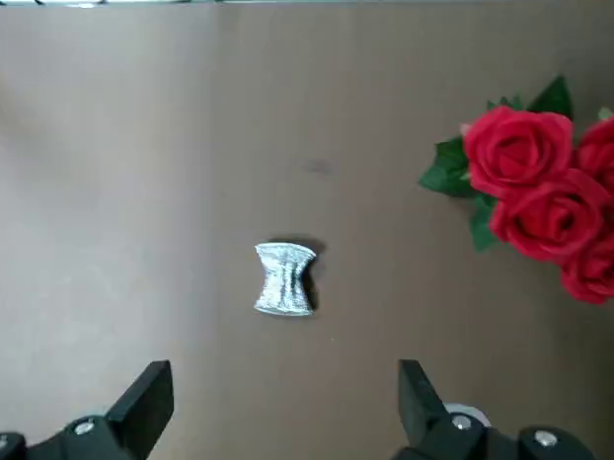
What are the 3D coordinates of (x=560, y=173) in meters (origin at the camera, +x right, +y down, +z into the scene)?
(0.182, -0.041, 0.272)

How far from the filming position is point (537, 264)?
60.8 centimetres

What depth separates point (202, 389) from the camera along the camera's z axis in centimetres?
64.8

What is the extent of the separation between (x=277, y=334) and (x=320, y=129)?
0.340 m

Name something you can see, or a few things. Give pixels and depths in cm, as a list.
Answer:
- cloth (284, 279): 60.7 cm

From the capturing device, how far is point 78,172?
62.8 cm

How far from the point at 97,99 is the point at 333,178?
0.403 metres

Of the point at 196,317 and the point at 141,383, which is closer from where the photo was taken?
the point at 141,383

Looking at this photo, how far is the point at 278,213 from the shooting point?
0.619m

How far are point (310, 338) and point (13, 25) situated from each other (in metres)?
0.695

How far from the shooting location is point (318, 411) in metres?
0.643

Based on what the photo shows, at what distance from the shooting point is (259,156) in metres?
0.614

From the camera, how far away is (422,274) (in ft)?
2.025

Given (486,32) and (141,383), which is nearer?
(141,383)

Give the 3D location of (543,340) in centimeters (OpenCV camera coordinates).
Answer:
(38.7, 18.0, 61.7)

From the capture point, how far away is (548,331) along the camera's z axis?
0.616 m

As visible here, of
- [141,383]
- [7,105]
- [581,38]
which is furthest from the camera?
[7,105]

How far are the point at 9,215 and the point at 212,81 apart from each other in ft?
1.345
